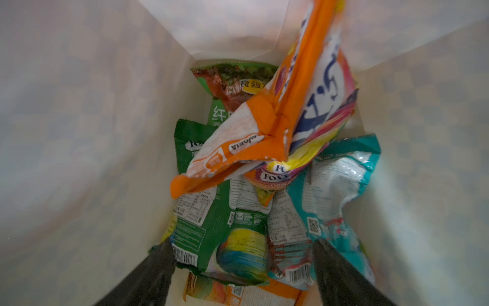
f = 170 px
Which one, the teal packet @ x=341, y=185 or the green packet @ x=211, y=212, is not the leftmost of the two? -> the teal packet
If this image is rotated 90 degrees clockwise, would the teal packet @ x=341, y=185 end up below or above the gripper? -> below
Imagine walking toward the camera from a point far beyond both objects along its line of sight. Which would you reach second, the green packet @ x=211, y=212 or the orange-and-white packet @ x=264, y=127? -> the orange-and-white packet
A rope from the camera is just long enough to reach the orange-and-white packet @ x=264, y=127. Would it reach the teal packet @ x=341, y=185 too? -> no
